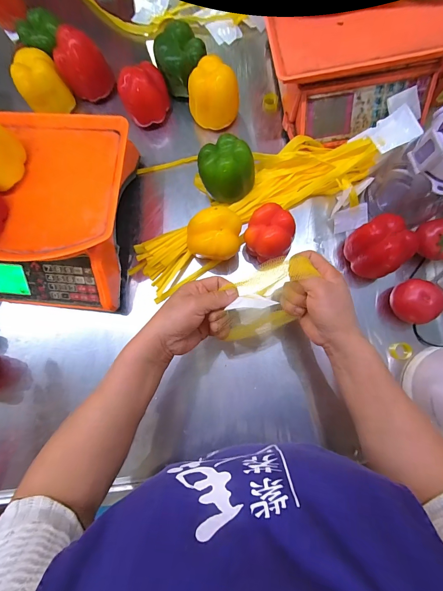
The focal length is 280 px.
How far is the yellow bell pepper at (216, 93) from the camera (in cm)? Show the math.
Opposite edges: (210, 54), (216, 131)
True span ≈ 13.6 cm
Span in pixels = √((216 - 210)² + (131 - 54)²) = 77 px
Depth = focal length · true span / span in pixels = 280 · 13.6 / 77 = 49.5 cm
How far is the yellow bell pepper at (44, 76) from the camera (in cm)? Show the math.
Opposite edges: (19, 48), (58, 113)
True span ≈ 13.8 cm
Span in pixels = √((58 - 19)² + (113 - 48)²) = 76 px
Depth = focal length · true span / span in pixels = 280 · 13.8 / 76 = 50.8 cm
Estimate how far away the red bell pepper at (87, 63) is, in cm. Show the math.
Opposite edges: (58, 26), (106, 98)
True span ≈ 15.3 cm
Span in pixels = √((106 - 58)² + (98 - 26)²) = 87 px
Depth = focal length · true span / span in pixels = 280 · 15.3 / 87 = 49.2 cm
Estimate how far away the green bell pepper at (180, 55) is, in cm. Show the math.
Opposite edges: (180, 20), (180, 98)
True span ≈ 14.0 cm
Span in pixels = 98 - 20 = 78 px
Depth = focal length · true span / span in pixels = 280 · 14.0 / 78 = 50.3 cm
